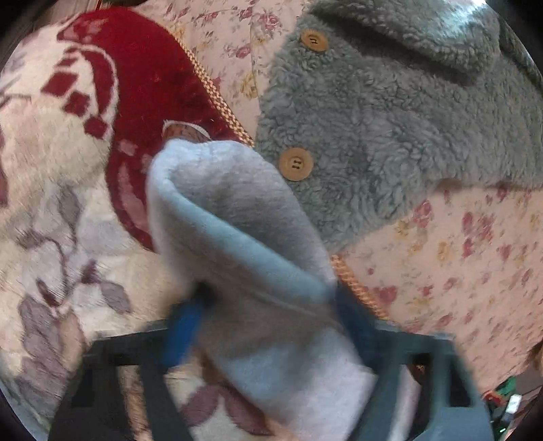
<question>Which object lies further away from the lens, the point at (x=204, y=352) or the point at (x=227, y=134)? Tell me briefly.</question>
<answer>The point at (x=227, y=134) sits farther back.</answer>
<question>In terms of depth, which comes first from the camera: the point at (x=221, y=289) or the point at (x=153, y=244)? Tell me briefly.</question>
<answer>Going with the point at (x=221, y=289).</answer>
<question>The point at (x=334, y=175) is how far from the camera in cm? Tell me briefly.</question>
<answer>15.0 centimetres from the camera.</answer>
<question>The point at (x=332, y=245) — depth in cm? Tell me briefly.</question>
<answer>Around 16.8 centimetres.</answer>
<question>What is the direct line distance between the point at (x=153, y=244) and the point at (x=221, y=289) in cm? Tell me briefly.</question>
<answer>Around 9.0 centimetres.</answer>
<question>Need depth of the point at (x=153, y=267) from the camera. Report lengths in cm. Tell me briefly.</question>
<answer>14.9 centimetres or so.</answer>
